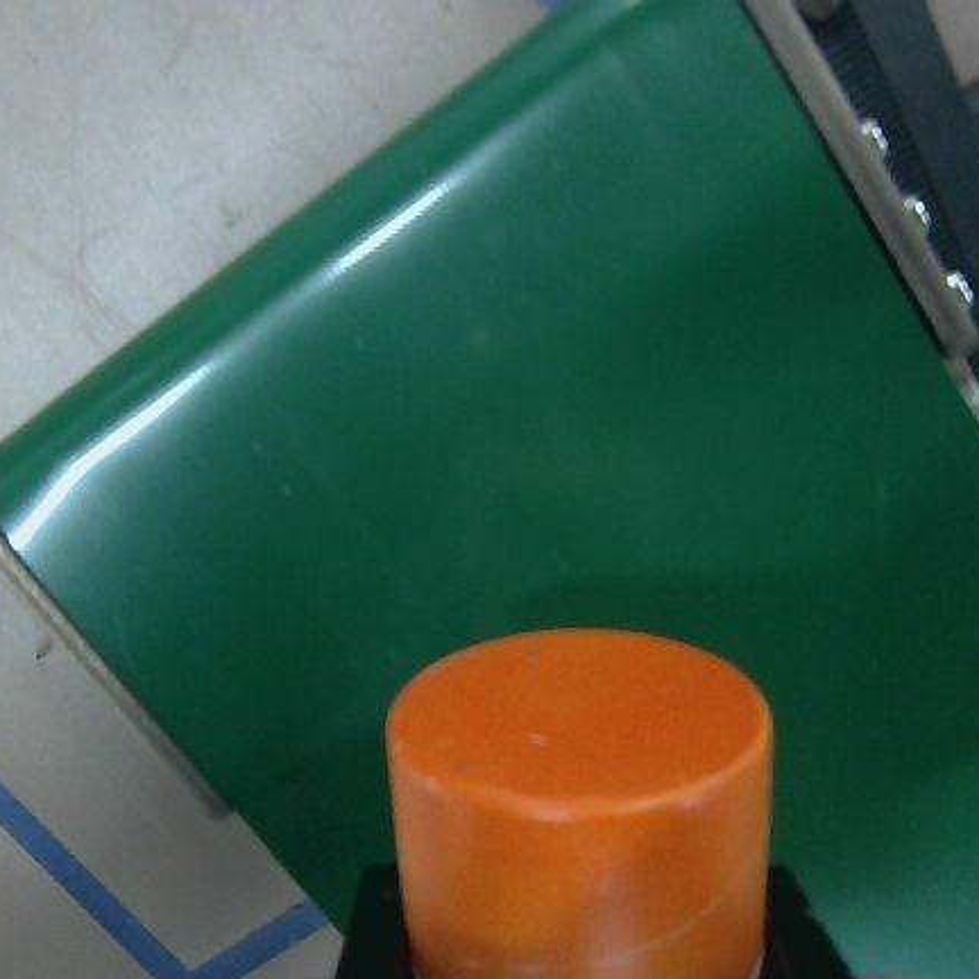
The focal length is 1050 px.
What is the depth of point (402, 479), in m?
0.178
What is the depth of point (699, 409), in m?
0.172
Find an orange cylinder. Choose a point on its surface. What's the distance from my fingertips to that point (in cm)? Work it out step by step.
Where the fingertips would meet: at (572, 925), depth ≈ 16.0 cm
Orange cylinder: at (583, 771), depth ≈ 12.0 cm
Forward = object depth − fingertip depth = 12.0 − 16.0 = -4.0 cm
Right of the fingertips ≈ -0.2 cm
Down from the fingertips ≈ -3.2 cm
Distance = √(forward² + right² + down²) = √((-4.0)² + (-0.2)² + (-3.2)²) = 5.1 cm
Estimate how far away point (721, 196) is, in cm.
16.3
